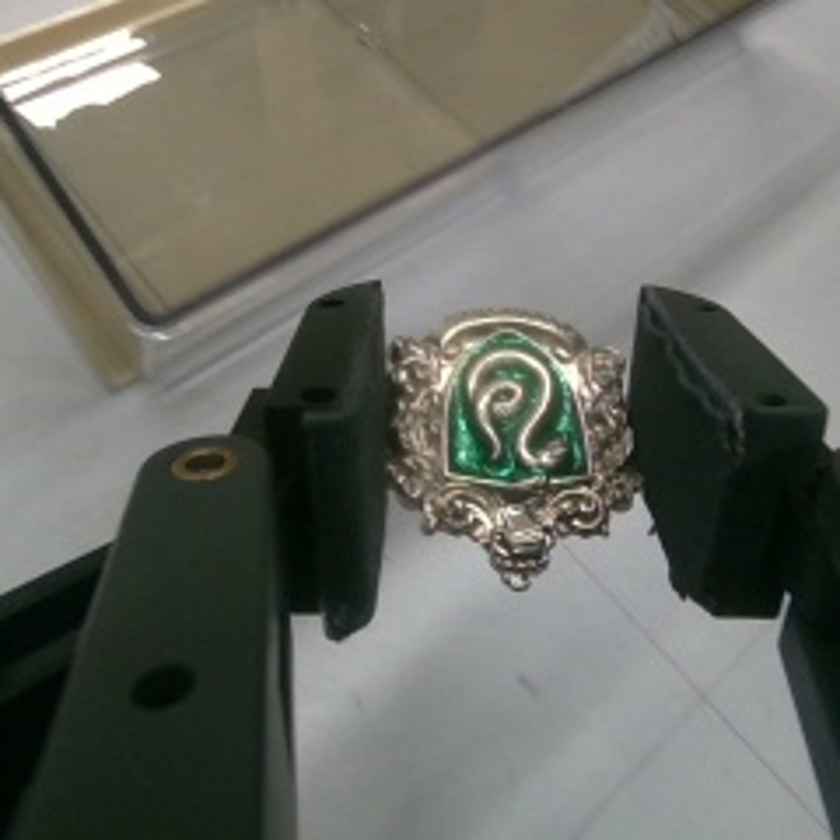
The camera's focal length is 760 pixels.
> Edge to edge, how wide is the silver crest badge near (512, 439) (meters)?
0.029 meters
